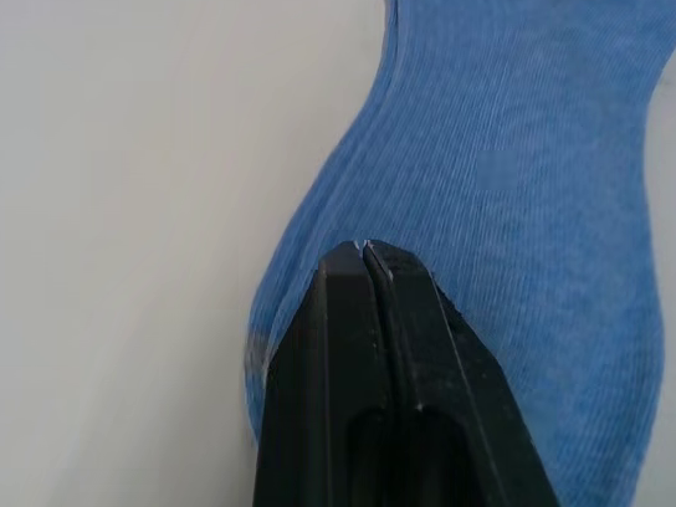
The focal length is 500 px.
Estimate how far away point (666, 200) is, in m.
0.127
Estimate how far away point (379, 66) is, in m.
0.169
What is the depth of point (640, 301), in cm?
10.5
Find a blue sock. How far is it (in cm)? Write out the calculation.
Position in the image: (490, 154)
Endpoints: (325, 167), (650, 239)
Span in pixels = sqrt((650 - 325)^2 + (239 - 167)^2) = 333 px
Physical span: about 8.1 cm
Distance = focal length * physical span / span in pixels = 500 * 8.1 / 333 = 12.2 cm
